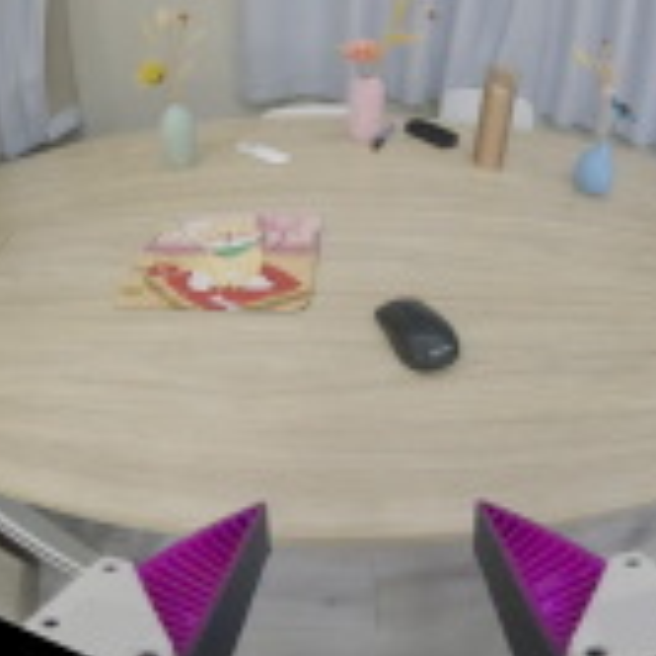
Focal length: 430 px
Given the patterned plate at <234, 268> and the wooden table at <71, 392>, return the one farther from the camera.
patterned plate
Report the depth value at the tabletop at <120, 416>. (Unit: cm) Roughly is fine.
39
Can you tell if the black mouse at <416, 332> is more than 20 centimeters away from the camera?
Yep.
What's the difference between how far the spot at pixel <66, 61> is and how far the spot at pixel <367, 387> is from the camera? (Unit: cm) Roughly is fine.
69
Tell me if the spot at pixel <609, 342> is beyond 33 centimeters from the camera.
Yep.
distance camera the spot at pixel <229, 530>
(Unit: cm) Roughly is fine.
13
